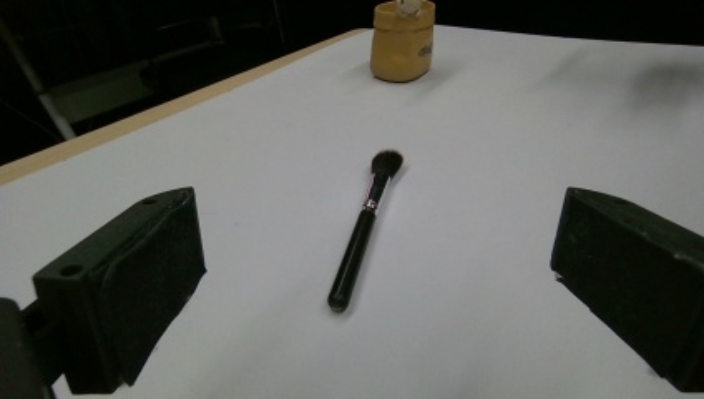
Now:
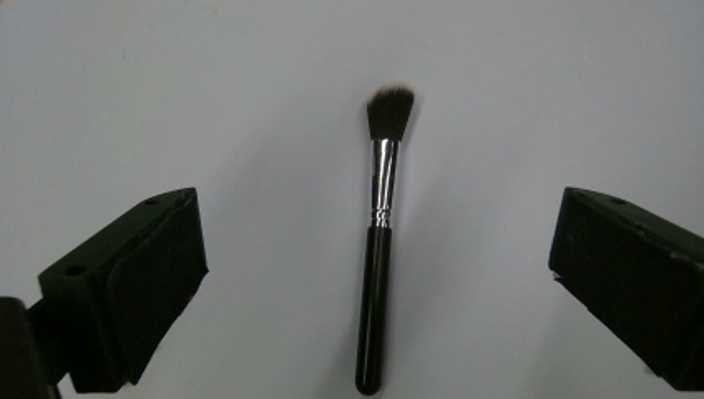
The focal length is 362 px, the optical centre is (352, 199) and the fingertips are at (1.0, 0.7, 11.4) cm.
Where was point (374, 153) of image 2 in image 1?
[373, 179]
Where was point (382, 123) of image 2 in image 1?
[380, 164]
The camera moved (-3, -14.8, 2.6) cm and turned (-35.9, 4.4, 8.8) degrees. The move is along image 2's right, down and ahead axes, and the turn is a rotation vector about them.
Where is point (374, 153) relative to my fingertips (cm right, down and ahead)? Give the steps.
Same point in image 1: (373, 179)
Lens distortion: small
Corrected for the turn = (373, 179) rotated by (35.9, -4.4, -8.8) degrees = (321, -95)
Parallax in y = -95 - 153 = -248 px
Pixels from centre = -95 - 199 = -294 px
Depth = (focal length · move down - pixels from centre · move ahead) / parallax = (362 · (-14.8) - (-294) · 2.6) / (-248) = (-5357.6 - (-764.4)) / (-248) = -4593.2 / (-248) = 18.5 cm
Right of the camera = (x - centre x) · depth / focal length = (374 - 352) · 18.5 / 362 = 1.1 cm
Down from the camera = (y - centre y) · depth / focal length = (153 - 199) · 18.5 / 362 = -2.4 cm
From the fingertips = (right, down, depth) - fingertips = (1.1, -2.4, 18.5) - (1.0, 0.7, 11.4) = (0.1, -3.1, 7.1) cm
If I closed now, would that point be between the fingertips? no
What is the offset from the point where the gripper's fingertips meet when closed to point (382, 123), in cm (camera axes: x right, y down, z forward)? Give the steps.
Same point in image 1: (380, 164)
Lens distortion: small
Corrected for the turn = (380, 164) rotated by (35.9, -4.4, -8.8) degrees = (326, -122)
Parallax in y = -122 - 123 = -245 px
Pixels from centre = -122 - 199 = -321 px
Depth = (focal length · move down - pixels from centre · move ahead) / parallax = (362 · (-14.8) - (-321) · 2.6) / (-245) = (-5357.6 - (-834.6)) / (-245) = -4523 / (-245) = 18.5 cm
Right of the camera = (x - centre x) · depth / focal length = (382 - 352) · 18.5 / 362 = 1.5 cm
Down from the camera = (y - centre y) · depth / focal length = (123 - 199) · 18.5 / 362 = -3.9 cm
From the fingertips = (right, down, depth) - fingertips = (1.5, -3.9, 18.5) - (1.0, 0.7, 11.4) = (0.5, -4.6, 7.1) cm
If I closed now, would that point be between the fingertips? no
